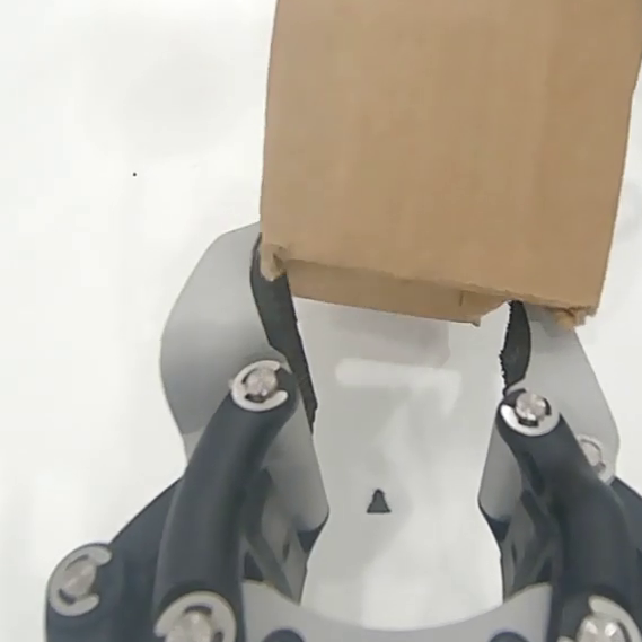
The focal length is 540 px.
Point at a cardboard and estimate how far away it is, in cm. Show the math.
Position in the image: (460, 26)
Opposite edges: (272, 38), (630, 106)
Size in pixels = √((630 - 272)² + (106 - 38)²) = 364 px
Actual size ≈ 6.5 cm
Depth = focal length × actual size / size in pixels = 540 × 6.5 / 364 = 9.6 cm
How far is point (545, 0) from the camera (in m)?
0.092
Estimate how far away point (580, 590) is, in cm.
6.3
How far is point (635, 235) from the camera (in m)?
0.225
